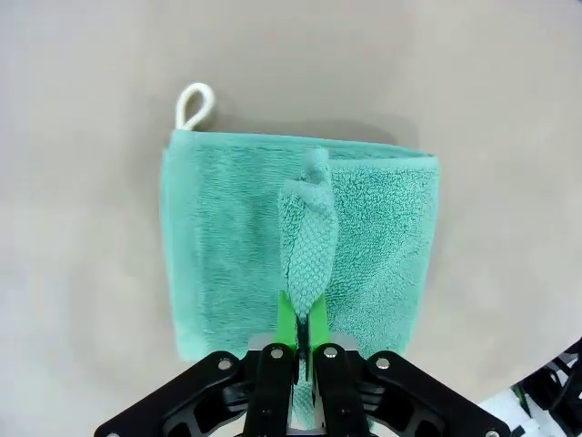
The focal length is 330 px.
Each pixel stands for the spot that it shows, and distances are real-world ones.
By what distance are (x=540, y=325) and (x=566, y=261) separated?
0.106 m

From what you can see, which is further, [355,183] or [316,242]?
[355,183]

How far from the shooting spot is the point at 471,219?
0.270 m

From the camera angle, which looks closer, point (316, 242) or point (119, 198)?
point (316, 242)

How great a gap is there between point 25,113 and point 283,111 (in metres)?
0.179

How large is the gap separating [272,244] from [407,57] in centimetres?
16.2

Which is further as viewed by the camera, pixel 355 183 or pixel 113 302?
pixel 113 302

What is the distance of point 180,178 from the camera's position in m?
0.173

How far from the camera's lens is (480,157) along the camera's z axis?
24.9 cm

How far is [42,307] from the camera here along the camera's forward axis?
0.212 meters

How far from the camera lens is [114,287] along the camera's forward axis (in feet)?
0.723

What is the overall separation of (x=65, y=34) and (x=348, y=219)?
0.212 m

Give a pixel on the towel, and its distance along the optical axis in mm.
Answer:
(306, 247), 137 mm

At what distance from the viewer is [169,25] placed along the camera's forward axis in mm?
168

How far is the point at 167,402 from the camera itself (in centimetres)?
8.1

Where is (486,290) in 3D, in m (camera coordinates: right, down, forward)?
(0.212, 0.074, 0.310)

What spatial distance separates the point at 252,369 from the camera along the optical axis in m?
0.101

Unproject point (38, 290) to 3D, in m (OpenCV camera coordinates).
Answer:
(-0.203, 0.055, 0.206)
